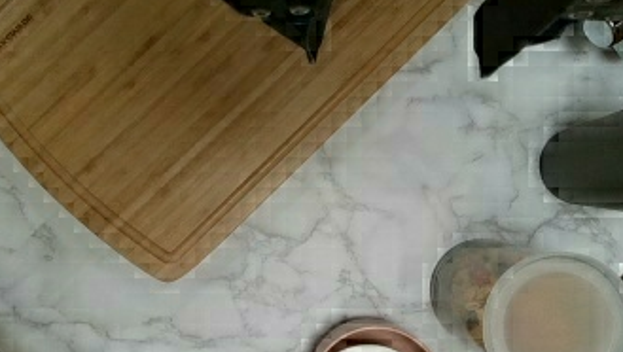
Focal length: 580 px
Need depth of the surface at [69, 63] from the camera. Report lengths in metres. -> It's about 0.50 metres away.
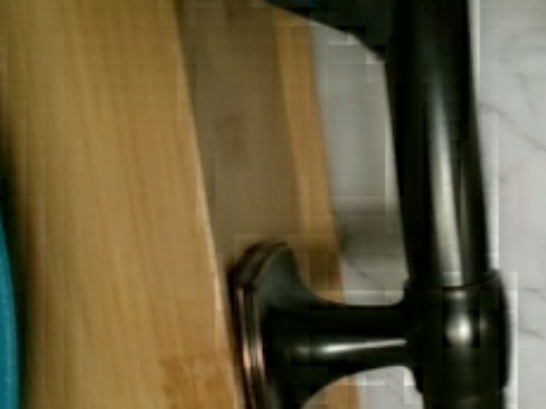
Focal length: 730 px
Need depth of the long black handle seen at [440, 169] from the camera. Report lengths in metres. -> It's about 0.17 metres away.
